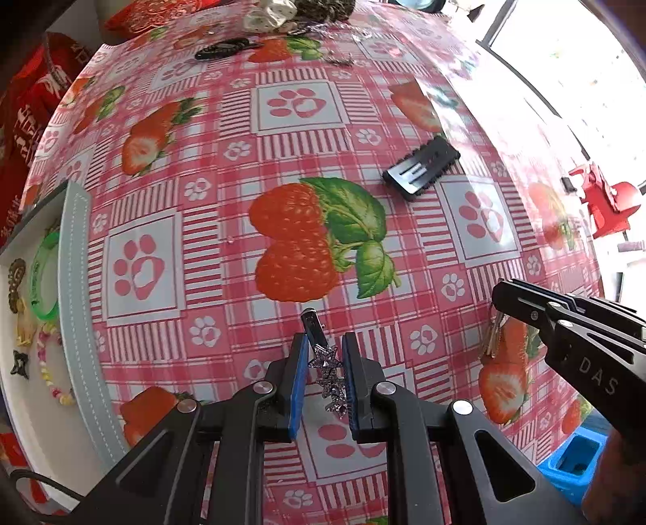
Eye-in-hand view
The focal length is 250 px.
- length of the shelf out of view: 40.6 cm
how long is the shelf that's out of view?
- 40.6 cm
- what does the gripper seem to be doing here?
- it seems to be picking up or placing a small silvery accessory on the table.
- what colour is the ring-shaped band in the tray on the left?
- it's green.
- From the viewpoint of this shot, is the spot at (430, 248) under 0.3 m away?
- Yes
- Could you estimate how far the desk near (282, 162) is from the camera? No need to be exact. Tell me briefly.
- About 0.16 m.
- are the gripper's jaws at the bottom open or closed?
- partly open
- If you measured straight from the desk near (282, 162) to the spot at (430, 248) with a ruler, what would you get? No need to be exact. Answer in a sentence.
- The distance is about 0.12 m.
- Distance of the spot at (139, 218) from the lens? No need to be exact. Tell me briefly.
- Roughly 0.14 m.
